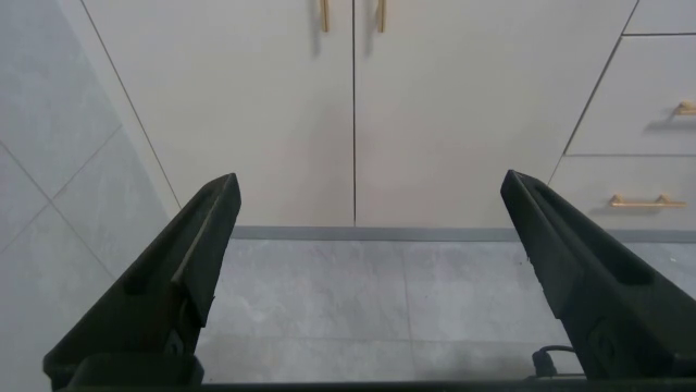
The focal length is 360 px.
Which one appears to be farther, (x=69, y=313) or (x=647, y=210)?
(x=647, y=210)

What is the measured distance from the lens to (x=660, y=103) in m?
0.652

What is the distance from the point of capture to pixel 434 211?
867 millimetres

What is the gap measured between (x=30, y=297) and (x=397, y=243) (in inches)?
30.81

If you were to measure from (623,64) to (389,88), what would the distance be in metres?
0.398

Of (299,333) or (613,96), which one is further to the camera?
(299,333)

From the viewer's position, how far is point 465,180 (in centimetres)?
79.2

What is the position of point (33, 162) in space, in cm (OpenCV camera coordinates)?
(-44.6, -5.3, 49.7)

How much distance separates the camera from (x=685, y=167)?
761 mm

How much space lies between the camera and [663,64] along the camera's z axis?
0.599 metres

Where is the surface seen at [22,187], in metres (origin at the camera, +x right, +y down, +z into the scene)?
(-0.448, -0.017, 0.482)

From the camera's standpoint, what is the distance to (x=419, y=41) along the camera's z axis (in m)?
0.577

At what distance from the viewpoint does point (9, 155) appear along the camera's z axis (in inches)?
18.20

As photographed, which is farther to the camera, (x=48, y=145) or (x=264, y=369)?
(x=264, y=369)

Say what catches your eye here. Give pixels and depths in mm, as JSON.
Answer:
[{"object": "cabinet doors", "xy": [457, 109], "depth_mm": 664}]

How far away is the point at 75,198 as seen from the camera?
0.576m

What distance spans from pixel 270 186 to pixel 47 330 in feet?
1.499

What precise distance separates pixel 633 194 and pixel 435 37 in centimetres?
63.3
